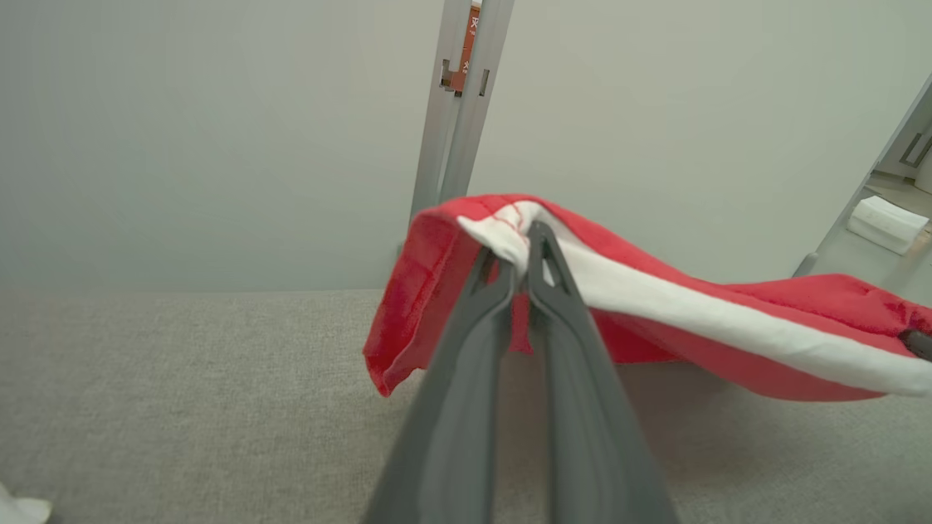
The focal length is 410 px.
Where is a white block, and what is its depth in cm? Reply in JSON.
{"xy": [881, 222], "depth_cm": 215.4}
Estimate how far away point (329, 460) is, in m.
0.185
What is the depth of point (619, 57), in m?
0.566
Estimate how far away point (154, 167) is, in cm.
44.2
